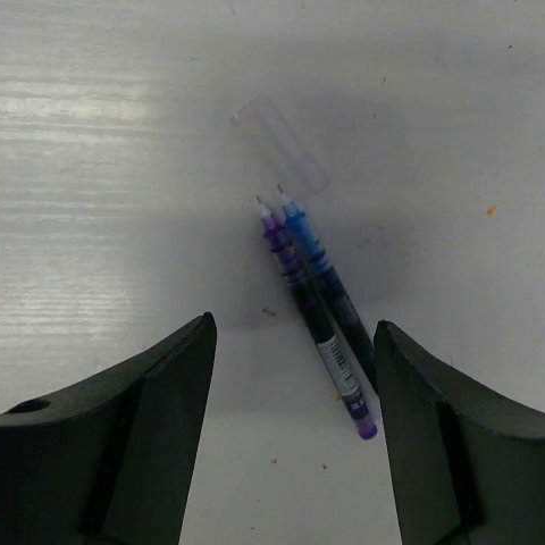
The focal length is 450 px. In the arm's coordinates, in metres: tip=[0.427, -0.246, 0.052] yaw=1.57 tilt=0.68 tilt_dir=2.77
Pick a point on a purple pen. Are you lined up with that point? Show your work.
Purple pen: at (310, 307)
Going straight down, the gripper lands at: (274, 295)
Gap right in the picture ≈ 0.013 m
Gap up in the picture ≈ -0.004 m
Picture right, in the arm's axes = (cos(yaw), sin(yaw)) = (cos(1.57), sin(1.57)) = (0.001, 1.000)
Picture up, in the arm's axes = (-sin(yaw), cos(yaw)) = (-1.000, 0.001)
Move = gap right × picture right + gap up × picture up = 0.013 × (0.001, 1.000) + (-0.004) × (-1.000, 0.001) = (0.004, 0.013) m
New position = tip + move = (0.427, -0.246) + (0.004, 0.013) = (0.431, -0.233) m
Length of the move = √(0.004² + 0.013²) = 0.014 m
Lined up (within 0.02 m)? 0.014 < 0.02, so yes
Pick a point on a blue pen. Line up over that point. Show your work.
Blue pen: at (308, 243)
Going straight down, the gripper lands at: (274, 295)
Gap right in the picture ≈ 0.012 m
Gap up in the picture ≈ 0.022 m
Picture right, in the arm's axes = (cos(yaw), sin(yaw)) = (cos(1.57), sin(1.57)) = (0.001, 1.000)
Picture up, in the arm's axes = (-sin(yaw), cos(yaw)) = (-1.000, 0.001)
Move = gap right × picture right + gap up × picture up = 0.012 × (0.001, 1.000) + 0.022 × (-1.000, 0.001) = (-0.022, 0.012) m
New position = tip + move = (0.427, -0.246) + (-0.022, 0.012) = (0.405, -0.234) m
Length of the move = √((-0.022)² + 0.012²) = 0.025 m
Already lined up (within 0.02 m)? 0.025 ≥ 0.02, so no
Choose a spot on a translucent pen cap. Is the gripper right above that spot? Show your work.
Translucent pen cap: at (260, 119)
Going straight down, the gripper lands at: (274, 295)
Gap right in the picture ≈ -0.005 m
Gap up in the picture ≈ 0.068 m
Picture right, in the arm's axes = (cos(yaw), sin(yaw)) = (cos(1.57), sin(1.57)) = (0.001, 1.000)
Picture up, in the arm's axes = (-sin(yaw), cos(yaw)) = (-1.000, 0.001)
Move = gap right × picture right + gap up × picture up = -0.005 × (0.001, 1.000) + 0.068 × (-1.000, 0.001) = (-0.068, -0.005) m
New position = tip + move = (0.427, -0.246) + (-0.068, -0.005) = (0.359, -0.251) m
Length of the move = √((-0.068)² + (-0.005)²) = 0.068 m
Lined up (within 0.02 m)? 0.068 ≥ 0.02, so no
